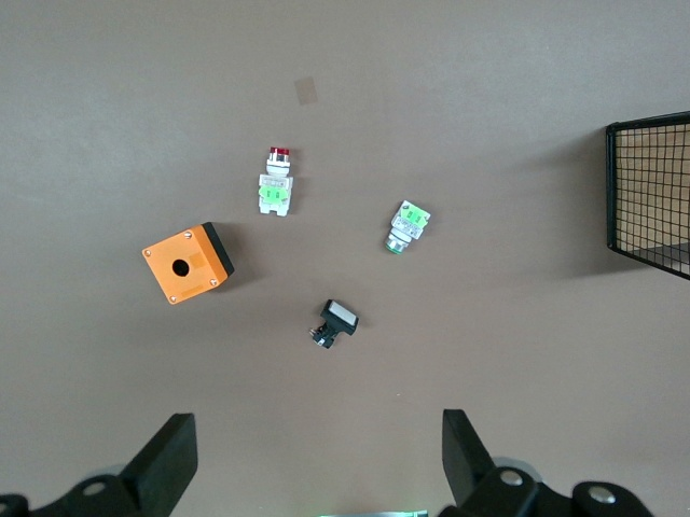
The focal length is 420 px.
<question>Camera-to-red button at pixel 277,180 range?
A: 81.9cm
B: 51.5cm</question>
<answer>B: 51.5cm</answer>
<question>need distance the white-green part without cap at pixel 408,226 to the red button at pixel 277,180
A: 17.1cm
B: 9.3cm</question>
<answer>A: 17.1cm</answer>
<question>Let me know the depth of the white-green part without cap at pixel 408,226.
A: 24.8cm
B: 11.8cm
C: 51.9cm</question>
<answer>C: 51.9cm</answer>
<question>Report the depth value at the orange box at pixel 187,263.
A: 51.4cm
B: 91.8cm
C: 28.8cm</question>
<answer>A: 51.4cm</answer>
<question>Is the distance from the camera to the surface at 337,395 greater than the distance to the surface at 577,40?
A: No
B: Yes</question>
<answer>B: Yes</answer>
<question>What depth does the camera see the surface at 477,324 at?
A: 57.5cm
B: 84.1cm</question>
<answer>A: 57.5cm</answer>
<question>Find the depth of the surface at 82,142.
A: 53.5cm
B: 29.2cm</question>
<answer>A: 53.5cm</answer>
